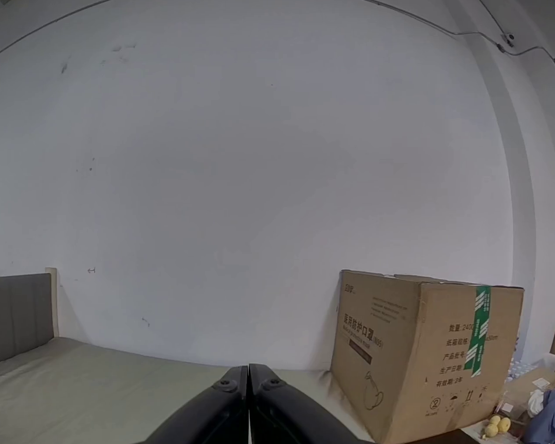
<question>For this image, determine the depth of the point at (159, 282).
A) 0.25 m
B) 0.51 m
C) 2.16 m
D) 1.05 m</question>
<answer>D</answer>
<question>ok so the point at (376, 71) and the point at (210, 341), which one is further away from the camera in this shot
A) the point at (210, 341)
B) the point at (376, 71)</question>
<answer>B</answer>
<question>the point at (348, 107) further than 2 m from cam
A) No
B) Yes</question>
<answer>A</answer>
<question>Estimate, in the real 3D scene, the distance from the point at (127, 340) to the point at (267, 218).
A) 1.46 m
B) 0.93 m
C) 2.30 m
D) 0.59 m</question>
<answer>B</answer>
